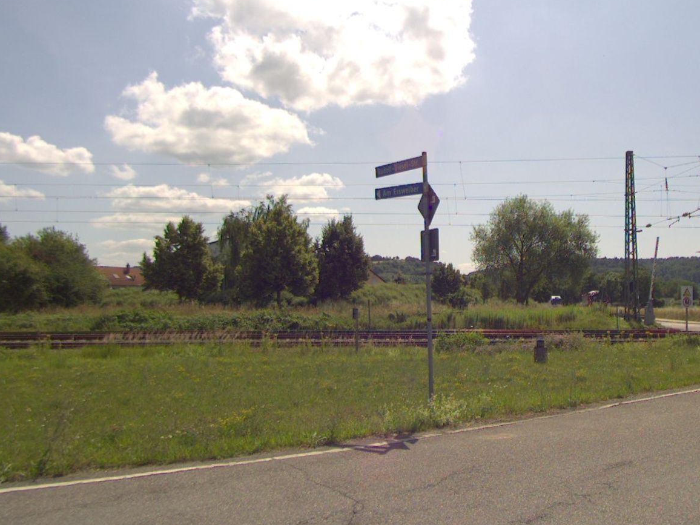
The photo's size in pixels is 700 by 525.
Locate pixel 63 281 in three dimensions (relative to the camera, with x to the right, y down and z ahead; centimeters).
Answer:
(-2200, 150, 4920)

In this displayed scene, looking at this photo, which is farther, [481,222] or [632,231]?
[481,222]

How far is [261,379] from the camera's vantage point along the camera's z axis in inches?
496

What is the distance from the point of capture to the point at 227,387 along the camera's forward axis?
1120 centimetres

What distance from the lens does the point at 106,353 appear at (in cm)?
2134

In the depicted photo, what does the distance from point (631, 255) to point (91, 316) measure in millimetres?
35061

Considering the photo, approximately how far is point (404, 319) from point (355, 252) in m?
19.3

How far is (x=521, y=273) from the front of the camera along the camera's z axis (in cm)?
6155

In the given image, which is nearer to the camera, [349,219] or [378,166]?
[378,166]

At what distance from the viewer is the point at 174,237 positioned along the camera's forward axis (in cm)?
5073

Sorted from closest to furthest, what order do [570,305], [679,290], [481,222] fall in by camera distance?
[679,290], [570,305], [481,222]

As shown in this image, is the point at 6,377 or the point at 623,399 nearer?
the point at 623,399

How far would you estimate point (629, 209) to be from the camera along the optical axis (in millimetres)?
38457

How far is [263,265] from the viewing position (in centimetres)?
4805

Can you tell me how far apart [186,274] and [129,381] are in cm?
3803

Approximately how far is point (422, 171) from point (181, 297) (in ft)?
151

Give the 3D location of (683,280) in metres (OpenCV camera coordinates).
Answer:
(12.80, 0.65, 21.62)

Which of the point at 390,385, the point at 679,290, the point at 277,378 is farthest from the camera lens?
the point at 679,290

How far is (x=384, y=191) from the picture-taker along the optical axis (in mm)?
8309

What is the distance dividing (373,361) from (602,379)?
26.5 ft

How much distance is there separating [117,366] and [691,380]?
46.1 feet

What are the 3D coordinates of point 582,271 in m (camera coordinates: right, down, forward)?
(24.17, 0.89, 59.65)

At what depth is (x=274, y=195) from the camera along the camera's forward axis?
198 ft
